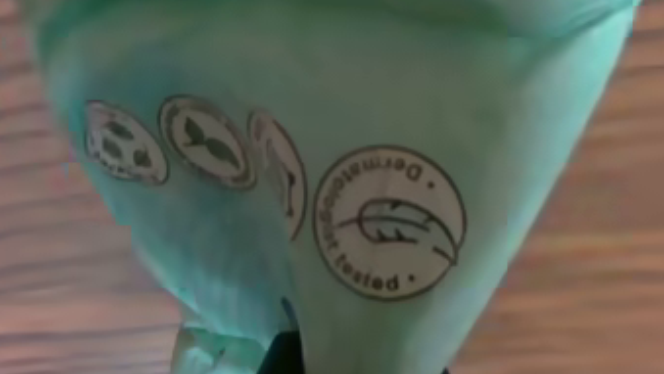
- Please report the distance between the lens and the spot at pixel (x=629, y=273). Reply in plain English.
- 18.4 cm, roughly.
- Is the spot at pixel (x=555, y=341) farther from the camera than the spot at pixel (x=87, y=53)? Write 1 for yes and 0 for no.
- 1
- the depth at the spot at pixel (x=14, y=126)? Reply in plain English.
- 14.9 cm.
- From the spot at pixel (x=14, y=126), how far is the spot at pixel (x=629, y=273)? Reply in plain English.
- I'd say 16.8 cm.
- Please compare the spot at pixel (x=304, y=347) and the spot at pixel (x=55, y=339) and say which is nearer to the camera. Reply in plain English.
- Should be the spot at pixel (x=304, y=347).
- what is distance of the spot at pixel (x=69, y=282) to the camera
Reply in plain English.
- About 16.4 cm from the camera.
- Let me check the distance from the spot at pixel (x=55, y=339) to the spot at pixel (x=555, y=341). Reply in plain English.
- The distance is about 13.8 cm.
